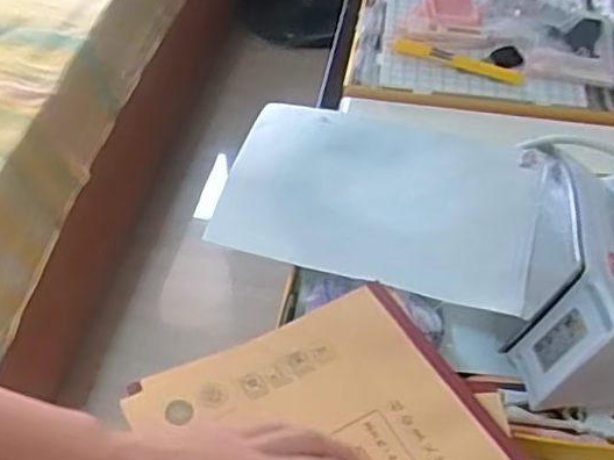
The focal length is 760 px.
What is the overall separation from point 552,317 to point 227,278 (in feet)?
4.507

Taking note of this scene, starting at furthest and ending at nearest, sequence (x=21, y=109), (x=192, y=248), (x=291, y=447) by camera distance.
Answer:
(x=192, y=248) > (x=21, y=109) > (x=291, y=447)

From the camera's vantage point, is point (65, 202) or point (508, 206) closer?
point (508, 206)

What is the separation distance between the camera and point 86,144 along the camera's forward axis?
1.414 meters

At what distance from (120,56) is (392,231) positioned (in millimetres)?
1176

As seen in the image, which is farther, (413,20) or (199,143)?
(199,143)

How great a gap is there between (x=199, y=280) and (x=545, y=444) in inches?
54.72

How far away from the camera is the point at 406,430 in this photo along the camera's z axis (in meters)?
0.448

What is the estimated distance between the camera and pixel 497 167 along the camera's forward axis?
593mm

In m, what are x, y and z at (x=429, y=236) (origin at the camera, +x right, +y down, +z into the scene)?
(0.090, 0.005, 0.561)

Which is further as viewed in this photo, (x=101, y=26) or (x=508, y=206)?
(x=101, y=26)

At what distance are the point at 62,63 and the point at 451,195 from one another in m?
1.011

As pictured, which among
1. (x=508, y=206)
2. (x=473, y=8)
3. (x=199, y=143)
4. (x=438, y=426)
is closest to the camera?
(x=438, y=426)

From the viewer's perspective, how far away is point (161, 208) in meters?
1.812

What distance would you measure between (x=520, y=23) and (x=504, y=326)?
43.7 centimetres

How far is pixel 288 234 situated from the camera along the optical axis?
572 millimetres

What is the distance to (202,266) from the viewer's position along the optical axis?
1.831 meters

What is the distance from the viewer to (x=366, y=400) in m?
0.461

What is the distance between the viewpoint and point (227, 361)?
18.67 inches

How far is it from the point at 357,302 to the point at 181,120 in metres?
1.597

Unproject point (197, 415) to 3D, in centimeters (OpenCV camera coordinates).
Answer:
(-6.5, 11.0, 45.1)

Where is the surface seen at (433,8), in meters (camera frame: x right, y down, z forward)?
(0.142, -0.250, 0.863)

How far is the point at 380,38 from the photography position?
838mm
